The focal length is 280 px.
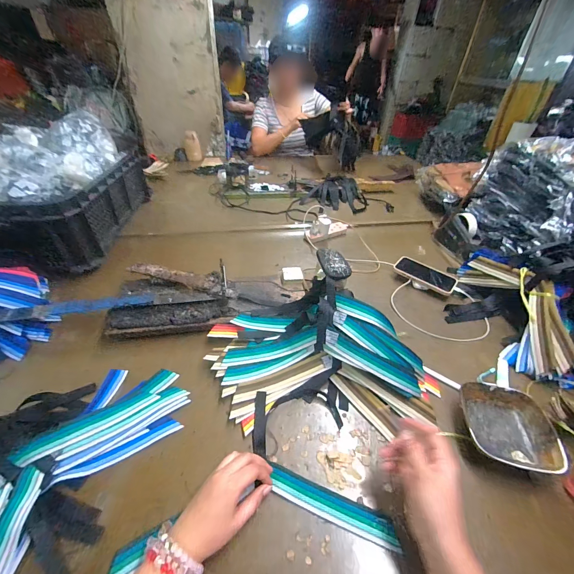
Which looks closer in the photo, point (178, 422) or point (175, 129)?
point (178, 422)

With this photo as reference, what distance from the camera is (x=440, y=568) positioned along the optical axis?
0.282 metres

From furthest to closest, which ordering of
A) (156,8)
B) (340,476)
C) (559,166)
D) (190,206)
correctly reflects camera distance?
(156,8) → (190,206) → (559,166) → (340,476)

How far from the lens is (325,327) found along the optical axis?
48.9 centimetres

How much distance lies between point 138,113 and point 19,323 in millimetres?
1368

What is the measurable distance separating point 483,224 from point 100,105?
7.526 ft

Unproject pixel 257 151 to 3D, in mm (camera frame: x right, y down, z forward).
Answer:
(-178, -818, 1681)

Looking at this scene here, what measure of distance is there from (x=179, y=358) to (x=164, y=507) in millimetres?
236

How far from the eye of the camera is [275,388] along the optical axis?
19.20 inches

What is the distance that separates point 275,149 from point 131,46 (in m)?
0.805

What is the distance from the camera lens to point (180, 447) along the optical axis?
0.429 meters

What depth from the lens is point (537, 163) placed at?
2.291 feet

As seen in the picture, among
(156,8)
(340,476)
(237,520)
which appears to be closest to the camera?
(237,520)

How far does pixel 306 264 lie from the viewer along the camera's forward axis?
0.765 metres

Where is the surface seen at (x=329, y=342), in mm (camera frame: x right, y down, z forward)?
(75, 97, 485)

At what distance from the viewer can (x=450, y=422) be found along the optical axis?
0.476 metres

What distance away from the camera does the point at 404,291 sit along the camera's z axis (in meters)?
0.716

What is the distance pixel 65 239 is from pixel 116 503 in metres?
0.594

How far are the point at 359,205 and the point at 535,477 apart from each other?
0.933 meters

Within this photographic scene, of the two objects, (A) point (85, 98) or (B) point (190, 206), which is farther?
(A) point (85, 98)

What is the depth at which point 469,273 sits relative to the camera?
2.404ft

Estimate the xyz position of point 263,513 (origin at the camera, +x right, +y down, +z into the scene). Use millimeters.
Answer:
(-31, 299, 368)

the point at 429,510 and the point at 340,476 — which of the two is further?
the point at 340,476
